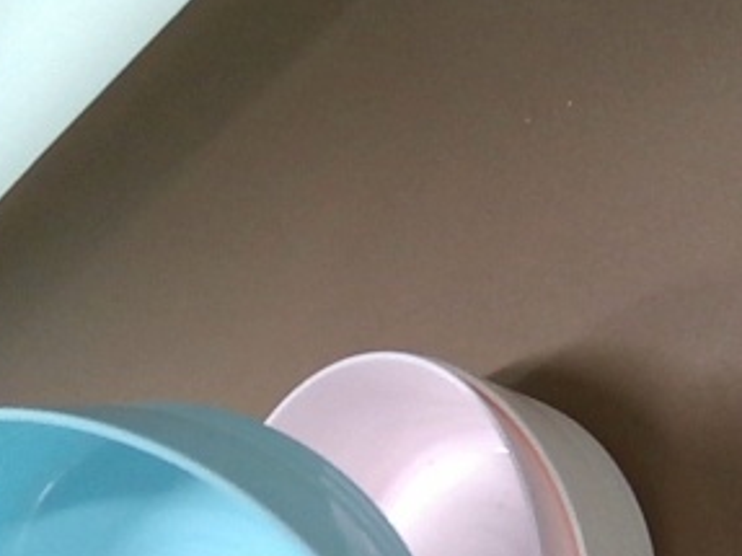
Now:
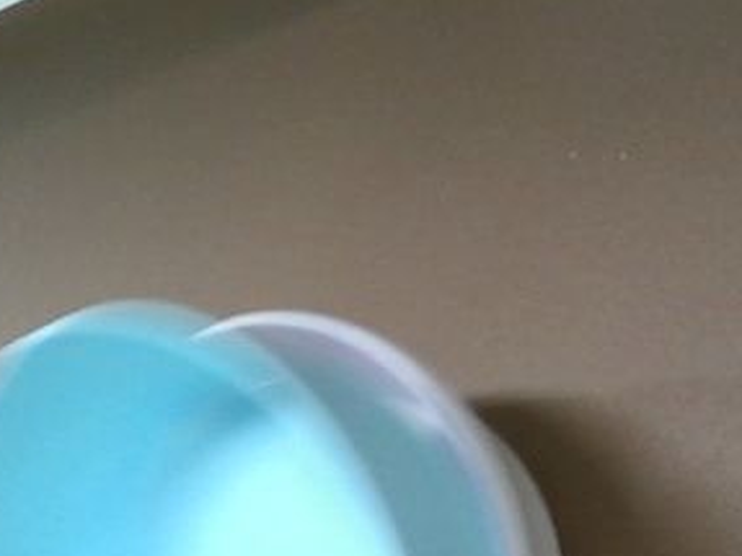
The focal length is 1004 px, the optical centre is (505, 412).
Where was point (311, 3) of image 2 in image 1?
[261, 82]
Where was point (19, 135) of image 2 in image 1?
[56, 295]
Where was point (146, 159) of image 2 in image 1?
[169, 271]
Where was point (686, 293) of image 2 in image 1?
[665, 199]
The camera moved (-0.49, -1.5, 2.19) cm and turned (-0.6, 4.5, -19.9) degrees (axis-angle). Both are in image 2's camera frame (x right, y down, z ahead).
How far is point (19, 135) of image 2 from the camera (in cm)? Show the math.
Match in image 1: (56, 295)
Lens distortion: small
With the camera's turn undone = (56, 295) rotated by (0.6, -4.5, 19.9) degrees = (31, 114)
Parallax in y = 114 − 135 = -21 px
Pixels from centre = 114 − 412 = -298 px
Depth = (focal length × move down − pixels from centre × move ahead) / parallax = (1004 × (-1.5) − (-298) × 2.19) / (-21) = (-1506 − (-652.62)) / (-21) = -853.38 / (-21) = 40.6 cm
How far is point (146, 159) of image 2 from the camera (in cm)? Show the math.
Match in image 1: (169, 271)
Lens distortion: small
With the camera's turn undone = (169, 271) rotated by (0.6, -4.5, 19.9) degrees = (152, 133)
Parallax in y = 133 − 159 = -26 px
Pixels from centre = 133 − 412 = -279 px
Depth = (focal length × move down − pixels from centre × move ahead) / parallax = (1004 × (-1.5) − (-279) × 2.19) / (-26) = (-1506 − (-611.01)) / (-26) = -894.99 / (-26) = 34.4 cm
